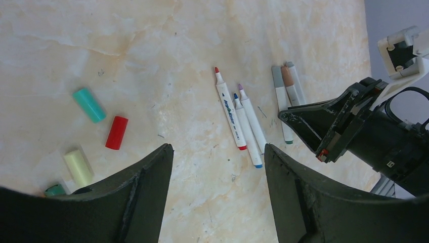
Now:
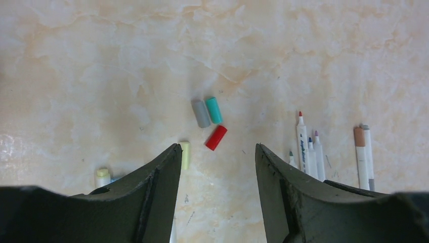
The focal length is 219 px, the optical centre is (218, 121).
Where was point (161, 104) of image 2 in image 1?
[11, 116]
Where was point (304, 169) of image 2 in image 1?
[236, 131]
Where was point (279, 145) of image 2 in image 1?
[201, 113]
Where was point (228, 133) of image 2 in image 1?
[131, 122]
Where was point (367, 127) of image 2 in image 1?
[291, 64]
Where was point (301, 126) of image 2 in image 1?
[220, 84]
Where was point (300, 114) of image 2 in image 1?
[216, 70]
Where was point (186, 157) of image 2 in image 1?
[82, 168]
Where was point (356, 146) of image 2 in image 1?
[286, 86]
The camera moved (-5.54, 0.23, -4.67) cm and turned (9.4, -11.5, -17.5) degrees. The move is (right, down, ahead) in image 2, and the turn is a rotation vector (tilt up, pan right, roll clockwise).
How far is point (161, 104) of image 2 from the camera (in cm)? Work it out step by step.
Same point in image 1: (11, 116)
Lens distortion: small
Without the rotation = (11, 116) rotated by (-9.4, 11.5, 17.5) degrees = (87, 103)
Shift in x = 87 - 161 = -74 px
Pixels from centre = 87 - 218 = -131 px
Depth = (focal length × move right - pixels from centre × move ahead) / shift = (219 × (-5.54) - (-131) × (-4.67)) / (-74) = (-1213.26 - 611.77) / (-74) = -1825.03 / (-74) = 24.7 cm
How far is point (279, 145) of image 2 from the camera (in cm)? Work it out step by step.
Same point in image 1: (201, 113)
Lens distortion: small
Without the rotation = (201, 113) rotated by (-9.4, 11.5, 17.5) degrees = (242, 151)
Shift in x = 242 - 279 = -37 px
Pixels from centre = 242 - 218 = 24 px
Depth = (focal length × move right - pixels from centre × move ahead) / shift = (219 × (-5.54) - 24 × (-4.67)) / (-37) = (-1213.26 - (-112.08)) / (-37) = -1101.18 / (-37) = 29.8 cm
